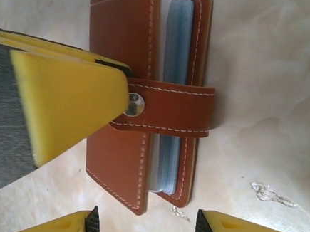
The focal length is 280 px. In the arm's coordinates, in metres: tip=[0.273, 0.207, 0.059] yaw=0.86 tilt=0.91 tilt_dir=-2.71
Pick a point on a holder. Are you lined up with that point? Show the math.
Holder: pixel (120, 37)
Where the gripper would land if it went straight down: (230, 188)
Gap right in the image ≈ -0.045 m
Gap up in the image ≈ 0.069 m
Image right, in the arm's axes = (cos(yaw), sin(yaw)) = (cos(0.86), sin(0.86)) = (0.652, 0.758)
Image up, in the arm's axes = (-sin(yaw), cos(yaw)) = (-0.758, 0.652)
Move = gap right × image right + gap up × image up = -0.045 × (0.652, 0.758) + 0.069 × (-0.758, 0.652) = (-0.082, 0.011) m
New position = tip + move = (0.273, 0.207) + (-0.082, 0.011) = (0.191, 0.218) m
Distance to move = √((-0.082)² + 0.011²) = 0.083 m
Lined up (within 0.02 m)? 0.083 ≥ 0.02, so no
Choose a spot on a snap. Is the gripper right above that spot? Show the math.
Snap: pixel (135, 103)
Where the gripper would land if it went straight down: (230, 188)
Gap right in the image ≈ -0.021 m
Gap up in the image ≈ 0.040 m
Image right, in the arm's axes = (cos(yaw), sin(yaw)) = (cos(0.86), sin(0.86)) = (0.652, 0.758)
Image up, in the arm's axes = (-sin(yaw), cos(yaw)) = (-0.758, 0.652)
Move = gap right × image right + gap up × image up = -0.021 × (0.652, 0.758) + 0.040 × (-0.758, 0.652) = (-0.044, 0.010) m
New position = tip + move = (0.273, 0.207) + (-0.044, 0.010) = (0.229, 0.217) m
Distance to move = √((-0.044)² + 0.010²) = 0.045 m
Lined up (within 0.02 m)? 0.045 ≥ 0.02, so no
